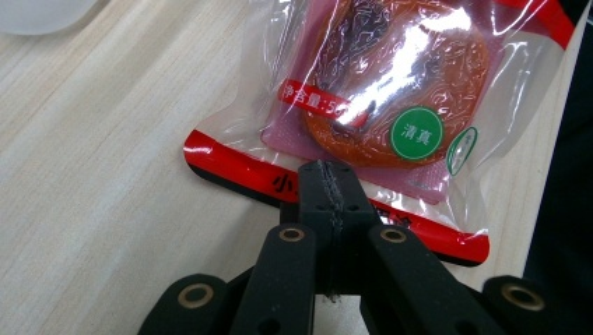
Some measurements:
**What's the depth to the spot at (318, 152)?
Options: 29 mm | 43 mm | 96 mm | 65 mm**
96 mm

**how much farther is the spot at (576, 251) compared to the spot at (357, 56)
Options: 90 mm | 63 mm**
90 mm

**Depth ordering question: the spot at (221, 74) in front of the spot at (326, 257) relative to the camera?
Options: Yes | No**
No

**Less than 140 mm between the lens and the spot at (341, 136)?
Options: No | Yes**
Yes

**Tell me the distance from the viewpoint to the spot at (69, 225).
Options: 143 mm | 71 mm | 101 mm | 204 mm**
101 mm

